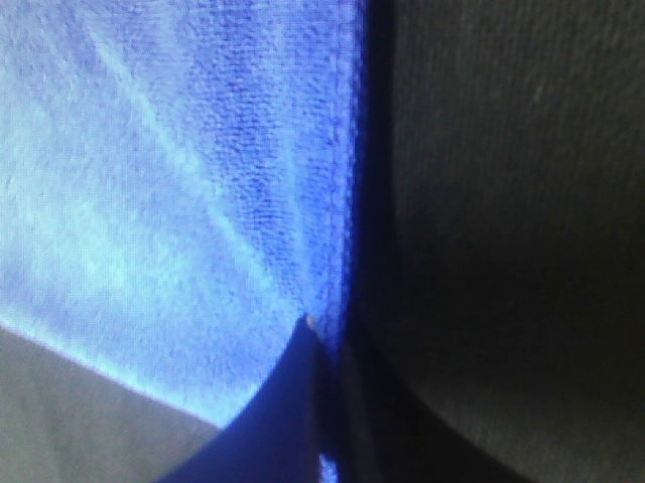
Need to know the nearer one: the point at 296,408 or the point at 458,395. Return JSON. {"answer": "point at 296,408"}
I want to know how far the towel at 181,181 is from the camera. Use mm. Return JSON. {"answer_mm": 125}
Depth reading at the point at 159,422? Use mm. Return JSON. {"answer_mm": 184}
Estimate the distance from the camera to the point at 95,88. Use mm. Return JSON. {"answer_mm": 126}
